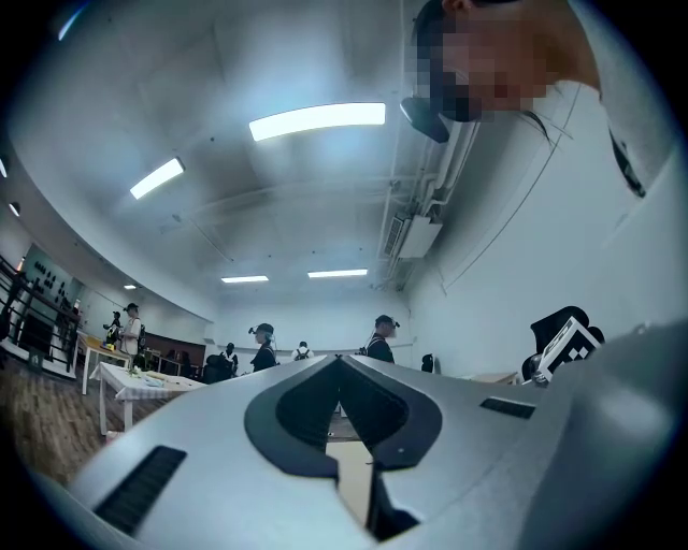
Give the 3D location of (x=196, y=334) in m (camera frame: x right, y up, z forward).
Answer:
(-4.834, -1.973, 4.066)

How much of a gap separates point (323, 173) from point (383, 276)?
10.249 feet

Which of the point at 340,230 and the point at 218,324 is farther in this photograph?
the point at 218,324

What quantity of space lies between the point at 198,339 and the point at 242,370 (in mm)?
2027

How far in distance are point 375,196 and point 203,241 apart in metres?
3.880

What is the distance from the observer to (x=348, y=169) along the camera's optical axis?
7.179 feet

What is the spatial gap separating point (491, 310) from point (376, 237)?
247.8 cm

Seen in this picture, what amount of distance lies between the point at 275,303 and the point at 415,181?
4.658m

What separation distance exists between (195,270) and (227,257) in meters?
1.216

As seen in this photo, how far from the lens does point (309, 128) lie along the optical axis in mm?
1129

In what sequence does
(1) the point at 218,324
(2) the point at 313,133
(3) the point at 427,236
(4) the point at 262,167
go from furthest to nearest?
(1) the point at 218,324 → (3) the point at 427,236 → (4) the point at 262,167 → (2) the point at 313,133

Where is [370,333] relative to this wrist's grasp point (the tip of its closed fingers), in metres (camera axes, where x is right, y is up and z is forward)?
(0.736, -1.558, 4.144)

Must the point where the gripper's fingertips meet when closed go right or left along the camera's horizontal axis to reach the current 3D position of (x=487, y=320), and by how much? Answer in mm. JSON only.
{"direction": "right", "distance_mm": 1879}

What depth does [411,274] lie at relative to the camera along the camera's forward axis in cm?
412.9

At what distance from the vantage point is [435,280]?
291.6 cm

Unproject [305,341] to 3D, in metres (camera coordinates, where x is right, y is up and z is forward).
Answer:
(-1.028, -1.831, 4.222)

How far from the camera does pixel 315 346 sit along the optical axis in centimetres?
415.5

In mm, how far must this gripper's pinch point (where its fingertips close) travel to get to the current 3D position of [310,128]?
1722

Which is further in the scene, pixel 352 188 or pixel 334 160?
pixel 352 188

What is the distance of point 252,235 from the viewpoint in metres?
3.141

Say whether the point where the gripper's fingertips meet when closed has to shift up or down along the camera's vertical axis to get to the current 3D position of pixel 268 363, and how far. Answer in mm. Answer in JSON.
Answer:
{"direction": "down", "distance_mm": 853}

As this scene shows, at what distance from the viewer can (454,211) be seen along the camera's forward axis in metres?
2.224

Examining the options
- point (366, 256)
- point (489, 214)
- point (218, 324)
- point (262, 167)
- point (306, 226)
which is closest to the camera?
point (489, 214)

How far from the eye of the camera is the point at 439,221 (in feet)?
7.414

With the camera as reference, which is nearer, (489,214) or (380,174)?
(489,214)

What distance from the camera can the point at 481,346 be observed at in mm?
1735

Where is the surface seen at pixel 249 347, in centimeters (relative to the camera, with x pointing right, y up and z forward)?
(-271.2, -212.2, 411.0)
